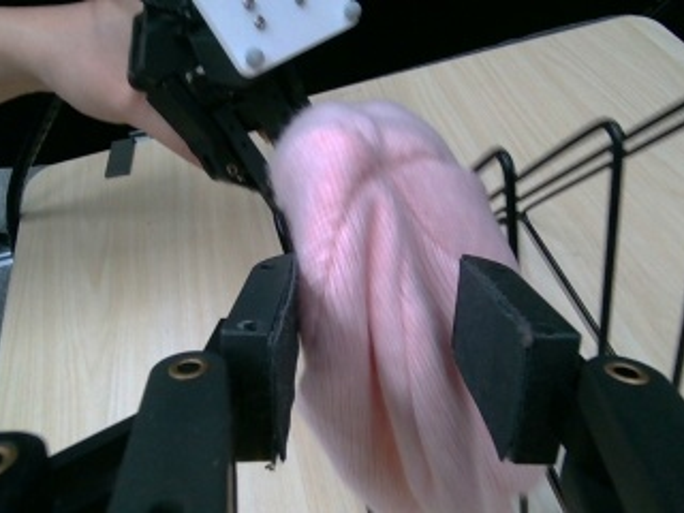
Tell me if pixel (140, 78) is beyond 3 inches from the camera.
yes

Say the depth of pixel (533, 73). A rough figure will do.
around 16 inches

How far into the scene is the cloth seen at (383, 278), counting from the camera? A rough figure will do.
around 5 inches

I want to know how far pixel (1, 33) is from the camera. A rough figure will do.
around 9 inches

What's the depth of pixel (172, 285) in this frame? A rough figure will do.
around 13 inches

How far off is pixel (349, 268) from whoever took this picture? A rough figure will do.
around 5 inches

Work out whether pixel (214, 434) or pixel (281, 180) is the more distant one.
pixel (281, 180)

